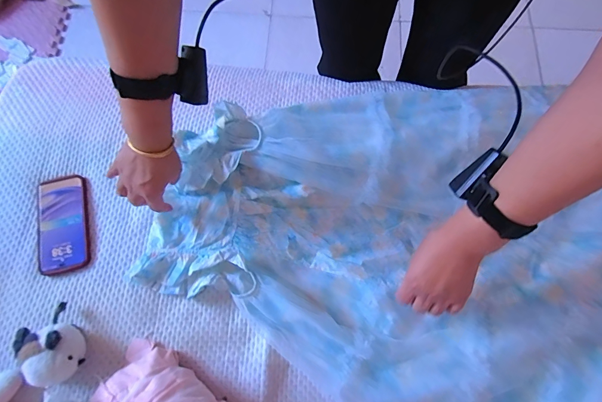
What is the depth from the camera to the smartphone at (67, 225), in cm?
58.1
